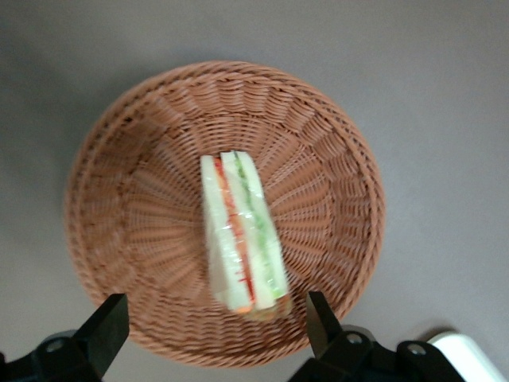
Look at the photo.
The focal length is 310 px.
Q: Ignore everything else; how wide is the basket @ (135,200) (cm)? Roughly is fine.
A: around 29 cm
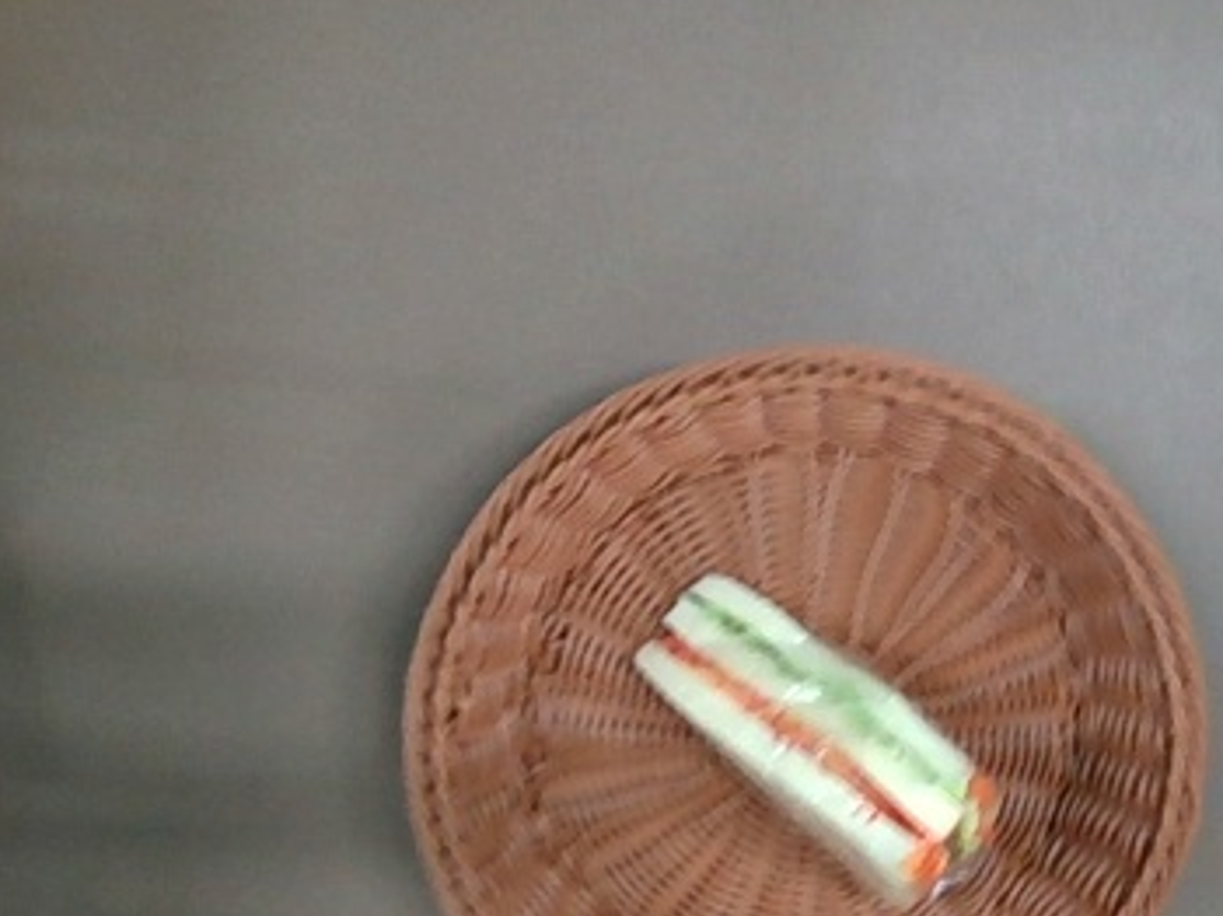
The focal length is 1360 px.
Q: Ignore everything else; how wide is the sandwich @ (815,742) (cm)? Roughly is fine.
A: around 5 cm
